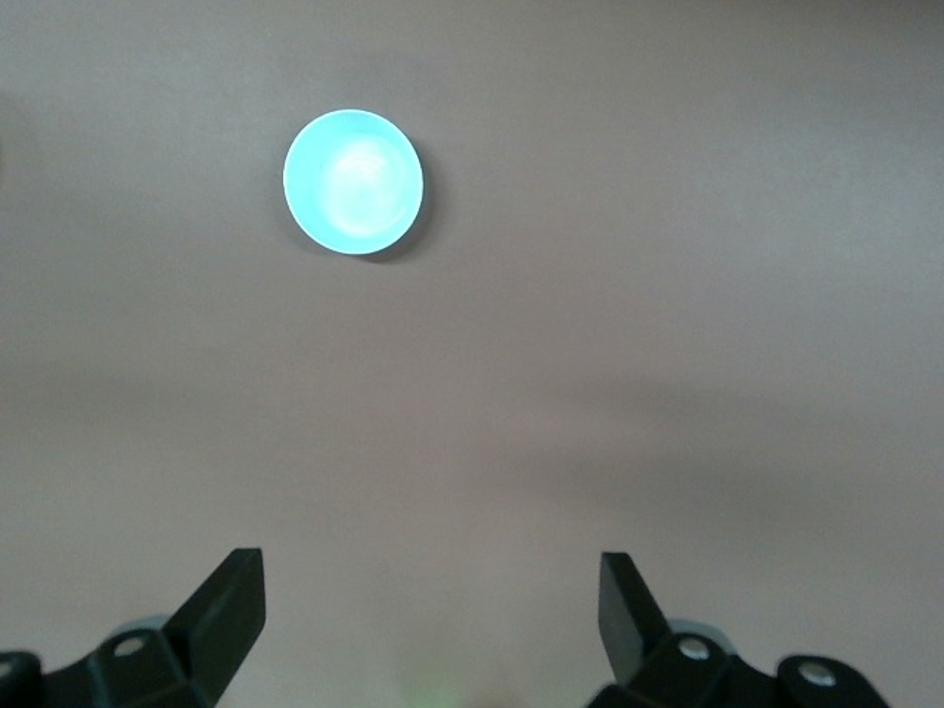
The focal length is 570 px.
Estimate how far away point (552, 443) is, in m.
0.57
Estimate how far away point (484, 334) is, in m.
0.55
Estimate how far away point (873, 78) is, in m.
0.50
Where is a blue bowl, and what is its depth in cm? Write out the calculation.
Location: (351, 180)
Endpoints: (353, 109), (353, 252)
Apparent size = 252 - 109 = 143 px
Real size ≈ 12.1 cm
Depth = focal length * real size / apparent size = 570 * 12.1 / 143 = 48.2 cm
